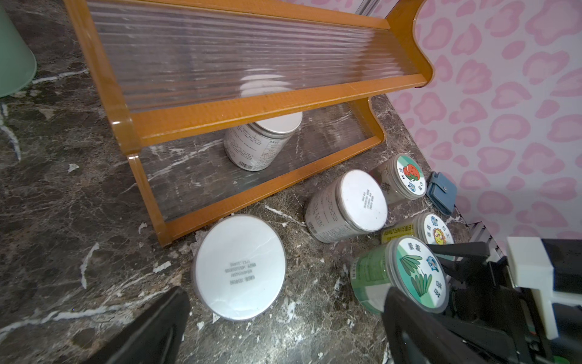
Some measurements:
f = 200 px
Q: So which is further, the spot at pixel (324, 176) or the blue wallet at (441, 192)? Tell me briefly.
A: The blue wallet at (441, 192), by depth.
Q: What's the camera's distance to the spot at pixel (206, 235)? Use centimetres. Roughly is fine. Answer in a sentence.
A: Its depth is about 18 centimeters.
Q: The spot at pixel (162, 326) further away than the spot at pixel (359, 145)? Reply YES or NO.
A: NO
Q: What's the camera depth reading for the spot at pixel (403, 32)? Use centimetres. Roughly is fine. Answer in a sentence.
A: I'd estimate 39 centimeters.
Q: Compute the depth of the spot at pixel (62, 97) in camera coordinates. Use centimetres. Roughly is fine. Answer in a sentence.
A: It's roughly 26 centimeters from the lens.
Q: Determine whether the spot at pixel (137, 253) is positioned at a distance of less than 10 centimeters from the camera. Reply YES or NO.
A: NO
